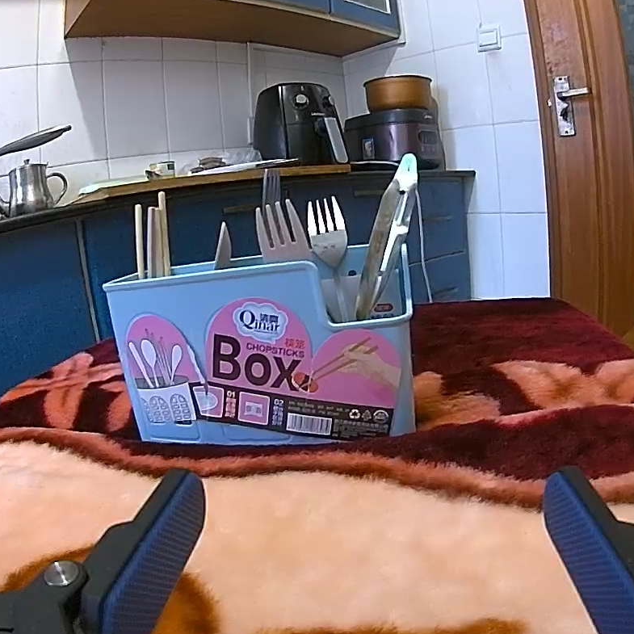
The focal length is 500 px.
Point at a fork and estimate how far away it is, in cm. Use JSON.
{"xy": [282, 240], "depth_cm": 25.8}
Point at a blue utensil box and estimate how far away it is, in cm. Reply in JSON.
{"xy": [237, 352], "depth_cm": 27.6}
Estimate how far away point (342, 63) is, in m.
1.75
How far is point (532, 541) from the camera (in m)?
0.18
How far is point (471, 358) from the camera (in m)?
0.40
